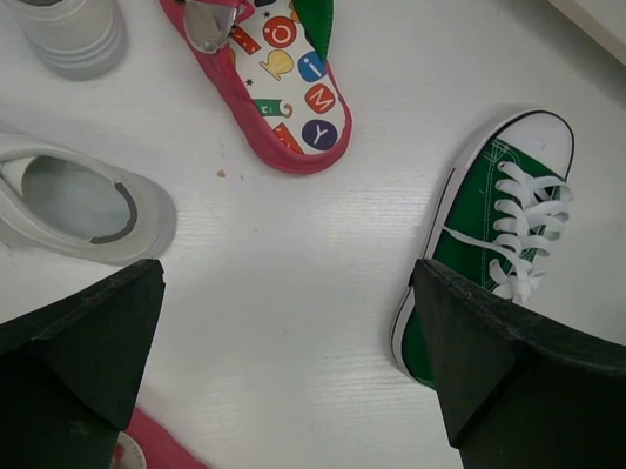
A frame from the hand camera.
Query: Moving rightward in the image from the flip-flop at (256, 33), is the gripper heading away from or toward the white sneaker at (0, 183)?
Result: away from
Query: If a text caption were centered exactly between the green sneaker at (502, 215) and the insole at (73, 199), on which side of the caption would the green sneaker at (502, 215) be: right or left?
Result: right
Query: Numbering the items starting from the image's left edge, which gets number 1, the insole at (73, 199) or the flip-flop at (256, 33)?
Result: the insole
